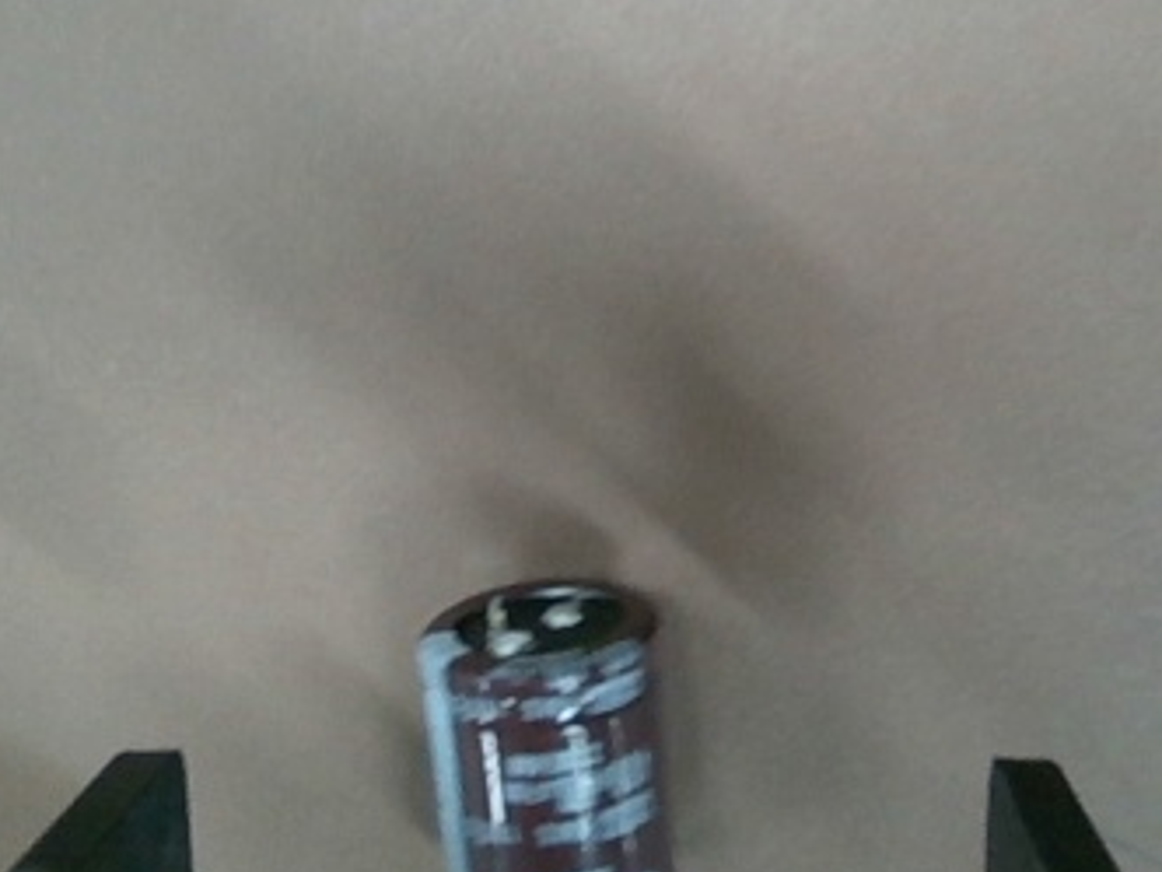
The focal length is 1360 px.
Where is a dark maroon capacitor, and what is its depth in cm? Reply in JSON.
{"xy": [551, 793], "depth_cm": 16.2}
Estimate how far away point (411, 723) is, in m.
0.191
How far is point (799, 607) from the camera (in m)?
0.185
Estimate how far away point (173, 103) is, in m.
0.177
